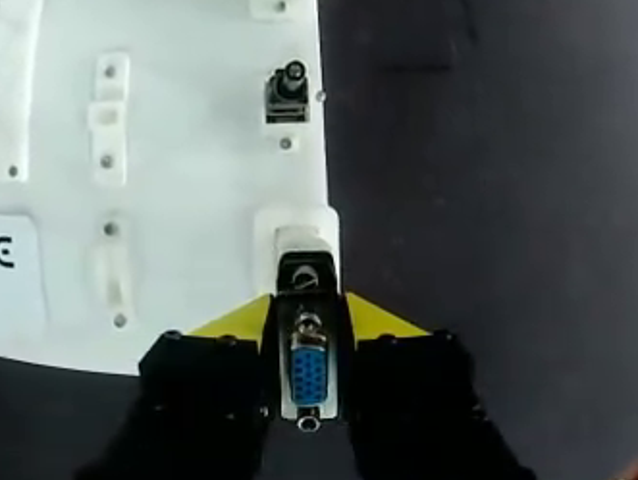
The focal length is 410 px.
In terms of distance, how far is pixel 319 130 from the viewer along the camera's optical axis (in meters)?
0.17

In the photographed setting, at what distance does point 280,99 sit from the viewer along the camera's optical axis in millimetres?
147

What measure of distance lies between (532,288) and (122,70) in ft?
0.78

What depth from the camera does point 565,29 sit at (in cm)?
19.2

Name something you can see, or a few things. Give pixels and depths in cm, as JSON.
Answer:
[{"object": "white socket", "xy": [295, 236], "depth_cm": 13.8}]

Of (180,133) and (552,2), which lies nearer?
(180,133)

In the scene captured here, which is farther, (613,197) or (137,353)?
(613,197)

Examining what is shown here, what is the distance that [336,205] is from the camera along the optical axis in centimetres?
18.5

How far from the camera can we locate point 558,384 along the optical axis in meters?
0.22

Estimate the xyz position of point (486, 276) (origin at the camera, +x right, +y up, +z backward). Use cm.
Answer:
(8.7, -2.2, -20.3)

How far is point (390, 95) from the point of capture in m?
0.18

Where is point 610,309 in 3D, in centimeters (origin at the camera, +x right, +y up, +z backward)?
(19.3, -5.8, -22.3)

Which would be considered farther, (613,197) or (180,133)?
(613,197)

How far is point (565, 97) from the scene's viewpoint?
197 millimetres

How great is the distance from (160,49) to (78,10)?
51mm

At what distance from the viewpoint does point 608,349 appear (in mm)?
228

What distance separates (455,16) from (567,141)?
9.8 centimetres

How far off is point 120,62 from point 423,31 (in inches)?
5.80
